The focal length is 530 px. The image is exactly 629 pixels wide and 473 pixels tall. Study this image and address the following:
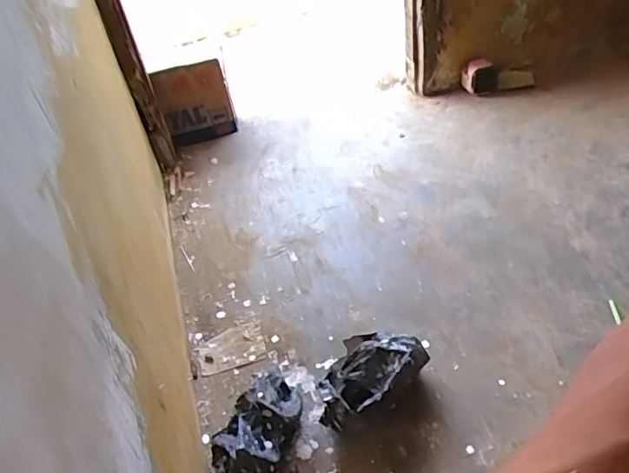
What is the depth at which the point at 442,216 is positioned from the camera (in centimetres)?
119.0

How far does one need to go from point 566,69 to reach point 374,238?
0.970 m

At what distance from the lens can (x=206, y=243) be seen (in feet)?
3.936

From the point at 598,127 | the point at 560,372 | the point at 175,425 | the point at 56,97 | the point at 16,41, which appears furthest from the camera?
the point at 598,127

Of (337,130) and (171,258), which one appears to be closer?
(171,258)

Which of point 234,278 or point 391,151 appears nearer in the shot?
point 234,278

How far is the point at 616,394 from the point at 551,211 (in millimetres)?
998

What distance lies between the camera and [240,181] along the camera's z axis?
1376 mm

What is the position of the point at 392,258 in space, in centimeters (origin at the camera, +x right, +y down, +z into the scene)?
(16.3, 4.7, 111.8)

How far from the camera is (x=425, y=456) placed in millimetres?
807

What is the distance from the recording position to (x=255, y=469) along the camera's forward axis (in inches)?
29.67

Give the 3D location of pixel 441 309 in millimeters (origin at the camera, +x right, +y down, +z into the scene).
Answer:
(242, 138, 1013)

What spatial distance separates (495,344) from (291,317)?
376mm

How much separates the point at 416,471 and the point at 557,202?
692mm

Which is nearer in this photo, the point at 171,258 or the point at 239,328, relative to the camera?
the point at 239,328

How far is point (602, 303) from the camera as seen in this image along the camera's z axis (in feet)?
3.282

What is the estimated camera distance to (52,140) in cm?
54.5

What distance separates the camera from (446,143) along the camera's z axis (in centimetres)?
144.0

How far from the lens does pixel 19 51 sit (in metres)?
0.528

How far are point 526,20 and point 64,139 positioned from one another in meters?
1.464

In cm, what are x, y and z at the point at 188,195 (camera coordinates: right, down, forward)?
(-31.8, -10.4, 134.8)

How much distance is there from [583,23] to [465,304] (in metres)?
1.124

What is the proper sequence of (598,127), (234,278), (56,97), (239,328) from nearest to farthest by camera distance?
(56,97) < (239,328) < (234,278) < (598,127)
